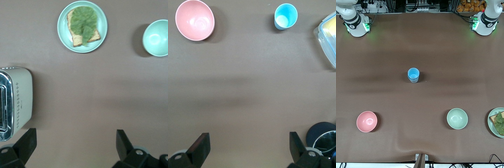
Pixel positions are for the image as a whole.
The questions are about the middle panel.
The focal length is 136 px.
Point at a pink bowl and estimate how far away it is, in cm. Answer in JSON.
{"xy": [195, 20], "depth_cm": 50.2}
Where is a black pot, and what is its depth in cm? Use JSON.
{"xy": [331, 141], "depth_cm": 58.6}
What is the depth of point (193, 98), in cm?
56.9
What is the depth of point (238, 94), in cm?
56.9
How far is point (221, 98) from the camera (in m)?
0.571
